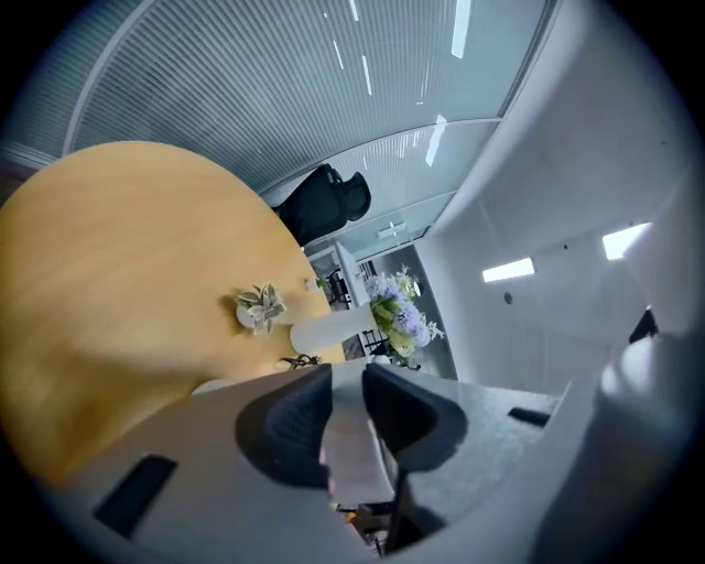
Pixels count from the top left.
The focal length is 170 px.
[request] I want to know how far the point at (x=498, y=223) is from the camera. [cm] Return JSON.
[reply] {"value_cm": 229}
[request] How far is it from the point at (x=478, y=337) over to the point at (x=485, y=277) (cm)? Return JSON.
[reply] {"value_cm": 183}
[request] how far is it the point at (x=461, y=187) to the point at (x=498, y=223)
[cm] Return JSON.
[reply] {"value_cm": 142}
